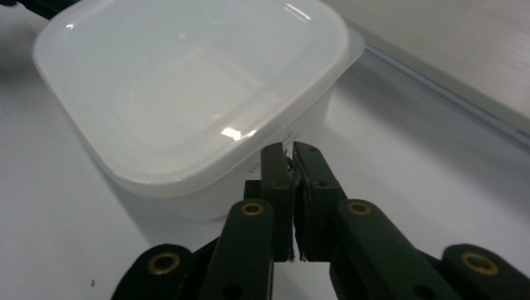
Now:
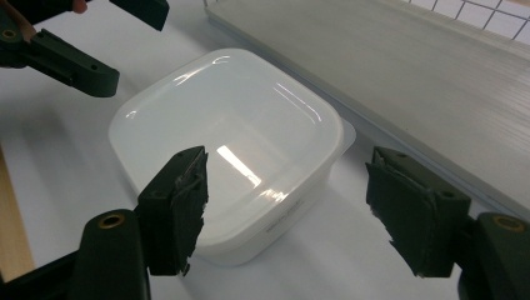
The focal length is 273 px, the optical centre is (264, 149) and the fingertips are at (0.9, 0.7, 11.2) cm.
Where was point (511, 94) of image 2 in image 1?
out of view
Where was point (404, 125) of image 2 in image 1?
[417, 51]
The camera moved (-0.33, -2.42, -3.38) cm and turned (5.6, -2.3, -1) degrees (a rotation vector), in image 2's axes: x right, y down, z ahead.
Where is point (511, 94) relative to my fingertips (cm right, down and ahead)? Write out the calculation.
Same point in image 1: out of view, so can't triangulate
Estimated depth ≈ 20.9 cm
Right of the camera ≈ 19.2 cm
Down from the camera ≈ -4.3 cm
From the fingertips = (right, down, depth) - fingertips = (19.2, -4.3, 20.9) - (0.9, 0.7, 11.2) = (18.3, -5.0, 9.7) cm
Between the fingers? no
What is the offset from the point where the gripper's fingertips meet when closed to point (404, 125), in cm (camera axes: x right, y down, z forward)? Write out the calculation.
Same point in image 1: (417, 51)
Lens distortion: small
With the camera's turn undone = (417, 51) rotated by (-5.6, 2.3, 1) degrees = (428, 81)
Shift in y = 81 - 125 = -44 px
Pixels from centre = 81 - 149 = -68 px
Depth = (focal length × move down - pixels from centre × move ahead) / shift = (273 × (-2.42) - (-68) × (-3.38)) / (-44) = (-660.66 - 229.84) / (-44) = -890.5 / (-44) = 20.2 cm
Right of the camera = (x - centre x) × depth / focal length = (404 - 264) × 20.2 / 273 = 10.4 cm
Down from the camera = (y - centre y) × depth / focal length = (125 - 149) × 20.2 / 273 = -1.8 cm
From the fingertips = (right, down, depth) - fingertips = (10.4, -1.8, 20.2) - (0.9, 0.7, 11.2) = (9.5, -2.5, 9.0) cm
Between the fingers? no
